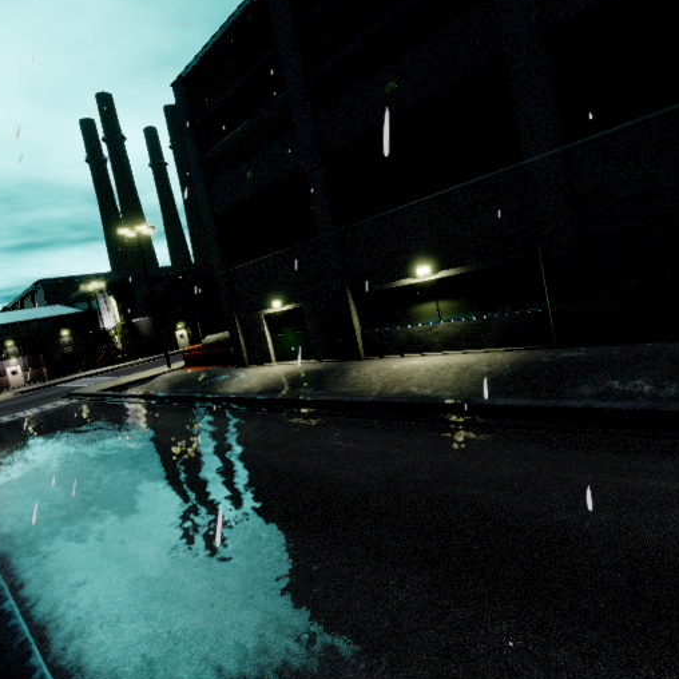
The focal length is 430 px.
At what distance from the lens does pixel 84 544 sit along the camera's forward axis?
6209mm

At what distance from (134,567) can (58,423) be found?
15705mm

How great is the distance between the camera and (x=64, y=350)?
2121 inches

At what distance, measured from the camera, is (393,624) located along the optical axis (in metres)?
3.67

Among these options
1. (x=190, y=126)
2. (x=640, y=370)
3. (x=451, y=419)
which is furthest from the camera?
(x=190, y=126)

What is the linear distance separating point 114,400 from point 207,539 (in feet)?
58.3

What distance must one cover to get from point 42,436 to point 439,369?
1455 centimetres

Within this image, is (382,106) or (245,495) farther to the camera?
(382,106)

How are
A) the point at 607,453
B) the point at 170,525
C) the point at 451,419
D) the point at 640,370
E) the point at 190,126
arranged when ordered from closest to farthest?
the point at 607,453
the point at 170,525
the point at 451,419
the point at 640,370
the point at 190,126

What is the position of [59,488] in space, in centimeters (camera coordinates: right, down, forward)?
(-608, 322, 904)

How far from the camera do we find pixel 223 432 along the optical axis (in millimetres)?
10873

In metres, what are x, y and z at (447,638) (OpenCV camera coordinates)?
(0.83, 2.35, 3.44)

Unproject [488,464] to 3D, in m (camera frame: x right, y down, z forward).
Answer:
(2.11, 1.78, 6.25)

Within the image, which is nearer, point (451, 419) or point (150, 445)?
point (451, 419)

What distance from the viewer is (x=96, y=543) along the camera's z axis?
6.17 m

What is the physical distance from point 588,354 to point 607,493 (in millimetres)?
6611

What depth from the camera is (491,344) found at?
13.5m

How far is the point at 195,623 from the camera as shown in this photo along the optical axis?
4.12 metres

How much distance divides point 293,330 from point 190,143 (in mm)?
11235

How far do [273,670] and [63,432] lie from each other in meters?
15.5

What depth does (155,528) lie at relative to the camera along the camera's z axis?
6.28 m

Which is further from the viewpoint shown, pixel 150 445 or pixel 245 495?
pixel 150 445

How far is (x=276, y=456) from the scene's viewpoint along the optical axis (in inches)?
328
